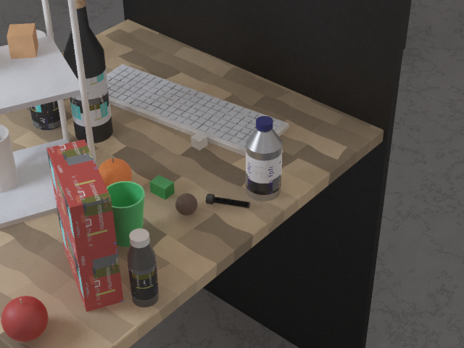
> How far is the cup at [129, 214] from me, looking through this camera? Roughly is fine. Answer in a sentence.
I'd estimate 5 feet.
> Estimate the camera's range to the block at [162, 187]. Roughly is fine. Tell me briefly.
5 feet or so.
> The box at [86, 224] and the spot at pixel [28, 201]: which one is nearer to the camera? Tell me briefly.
The box at [86, 224], I think.
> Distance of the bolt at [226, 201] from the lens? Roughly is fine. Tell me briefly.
Roughly 5 feet.
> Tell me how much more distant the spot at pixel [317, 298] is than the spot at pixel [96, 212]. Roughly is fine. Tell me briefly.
3 feet more distance.
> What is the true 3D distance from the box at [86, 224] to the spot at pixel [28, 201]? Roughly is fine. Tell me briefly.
Around 1 foot.
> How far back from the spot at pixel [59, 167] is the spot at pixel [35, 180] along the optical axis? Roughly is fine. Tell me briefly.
1 foot, approximately.
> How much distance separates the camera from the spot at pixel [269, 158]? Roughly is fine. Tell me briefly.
About 5 feet.
